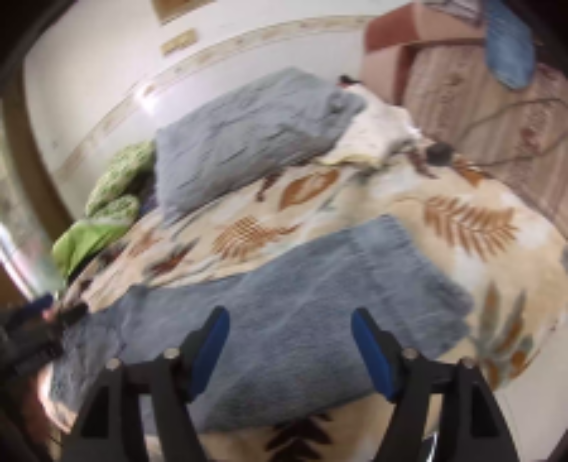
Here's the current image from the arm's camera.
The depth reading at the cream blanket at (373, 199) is 331 millimeters.
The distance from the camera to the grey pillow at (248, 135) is 496 millimeters.
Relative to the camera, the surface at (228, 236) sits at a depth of 396 millimeters.
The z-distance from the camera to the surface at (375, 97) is 499 millimeters.
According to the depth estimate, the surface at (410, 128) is 472 millimeters from the camera.
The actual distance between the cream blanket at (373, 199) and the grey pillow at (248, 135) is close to 358 millimeters.
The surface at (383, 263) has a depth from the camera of 206 millimeters.
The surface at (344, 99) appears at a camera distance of 442 millimeters.
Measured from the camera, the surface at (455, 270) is 183 millimeters away.
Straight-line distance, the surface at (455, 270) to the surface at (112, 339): 473 millimeters.
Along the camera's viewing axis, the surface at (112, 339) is 238 millimeters out.
